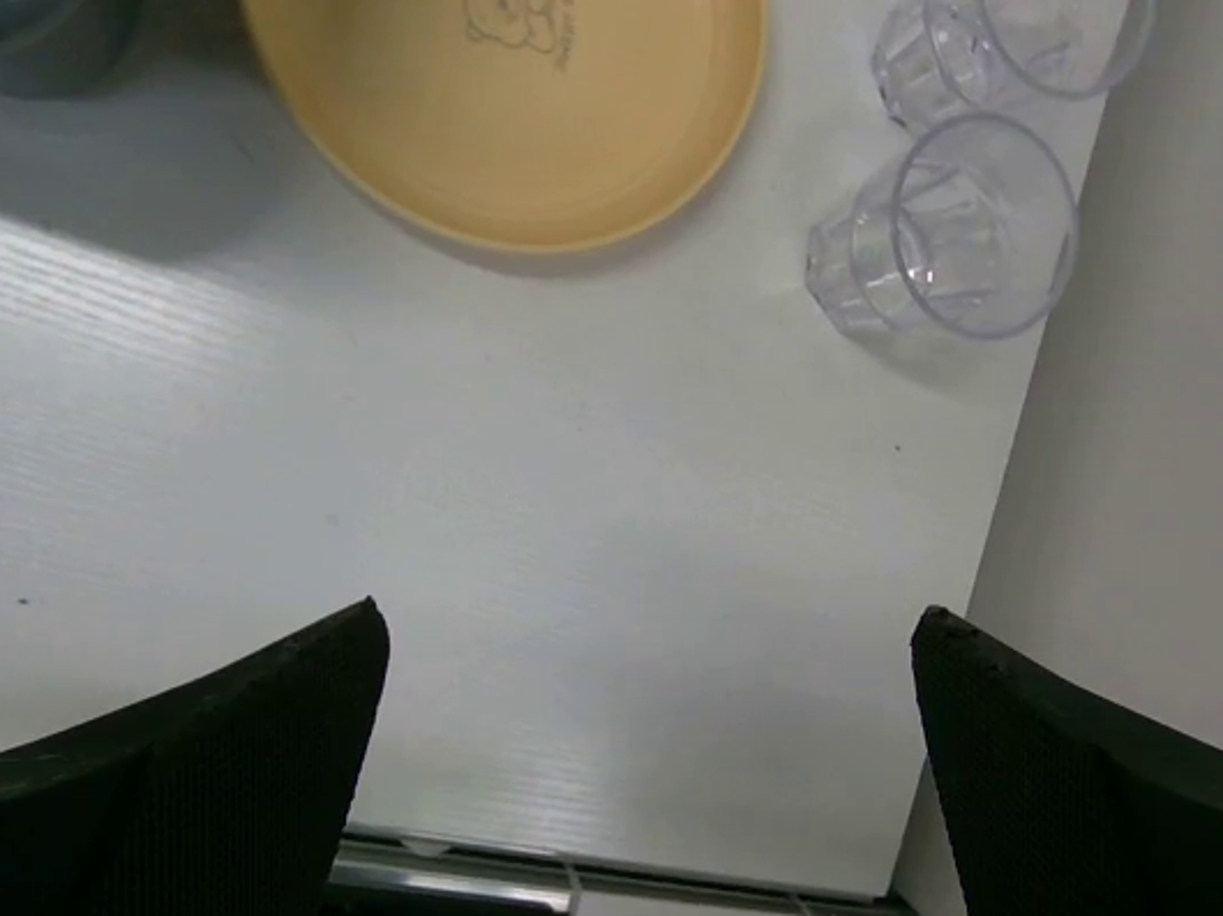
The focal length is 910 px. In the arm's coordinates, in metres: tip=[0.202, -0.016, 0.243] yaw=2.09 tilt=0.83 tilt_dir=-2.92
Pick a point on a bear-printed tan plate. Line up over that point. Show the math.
Bear-printed tan plate: pixel (531, 102)
Spot straight below the gripper: (496, 505)
Gap right in the image: about 0.016 m
Gap up in the image: about 0.163 m
Image right, in the arm's axes = (cos(yaw), sin(yaw)) = (cos(2.09), sin(2.09)) = (-0.496, 0.868)
Image up, in the arm's axes = (-sin(yaw), cos(yaw)) = (-0.868, -0.496)
Move = gap right * image right + gap up * image up = 0.016 * (-0.496, 0.868) + 0.163 * (-0.868, -0.496) = (-0.149, -0.067) m
Goal = tip + move = (0.202, -0.016) + (-0.149, -0.067) = (0.053, -0.083) m
Length of the move = sqrt((-0.149)^2 + (-0.067)^2) = 0.163 m
Lined up already (within 0.02 m)? 0.163 >= 0.02, so no
